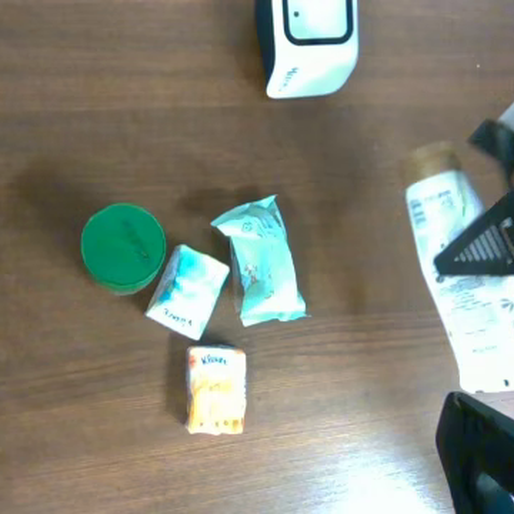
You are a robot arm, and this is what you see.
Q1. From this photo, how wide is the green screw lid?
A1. 0.063 m, roughly.

